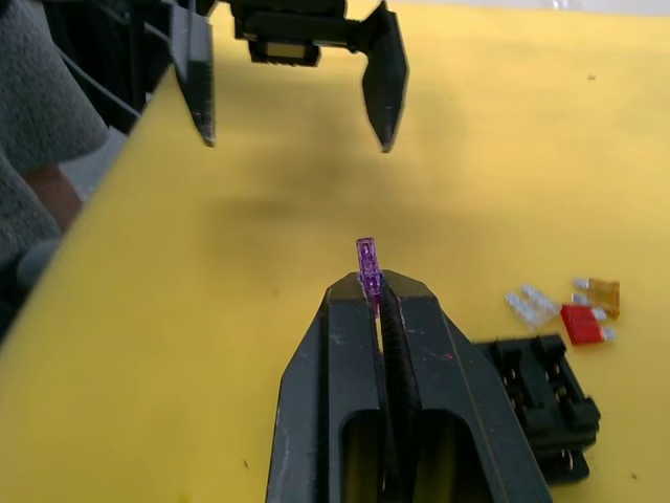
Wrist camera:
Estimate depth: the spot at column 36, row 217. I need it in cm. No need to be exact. about 57cm
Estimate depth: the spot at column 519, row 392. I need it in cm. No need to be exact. about 15cm
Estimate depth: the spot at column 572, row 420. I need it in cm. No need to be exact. about 14cm
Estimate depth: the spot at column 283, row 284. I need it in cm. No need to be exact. about 20cm
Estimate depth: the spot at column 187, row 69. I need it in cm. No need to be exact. about 16cm
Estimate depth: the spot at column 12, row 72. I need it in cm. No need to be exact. about 56cm
